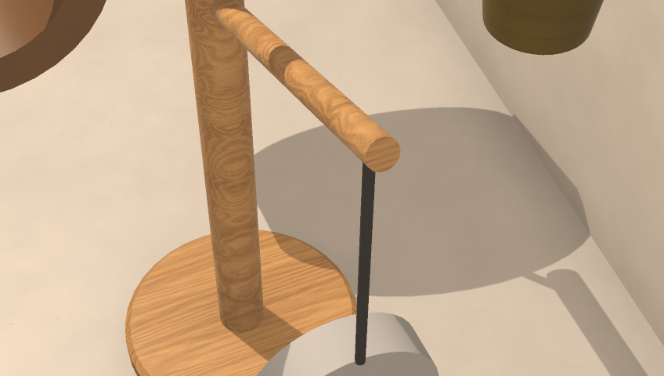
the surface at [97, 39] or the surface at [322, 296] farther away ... the surface at [97, 39]
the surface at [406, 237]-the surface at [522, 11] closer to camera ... the surface at [522, 11]
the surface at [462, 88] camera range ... 725 mm
